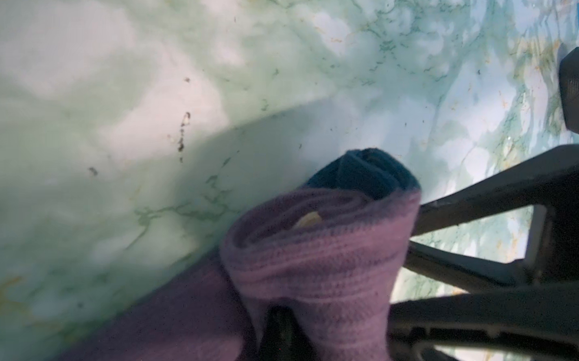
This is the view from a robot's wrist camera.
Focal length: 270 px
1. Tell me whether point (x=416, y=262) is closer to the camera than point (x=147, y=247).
no
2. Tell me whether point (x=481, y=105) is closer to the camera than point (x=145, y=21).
no
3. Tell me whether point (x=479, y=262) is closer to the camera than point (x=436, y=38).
yes
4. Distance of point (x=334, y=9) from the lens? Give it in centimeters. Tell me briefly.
It's 11.8 centimetres away.
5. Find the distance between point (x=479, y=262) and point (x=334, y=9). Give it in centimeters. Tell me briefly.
Roughly 12.1 centimetres.
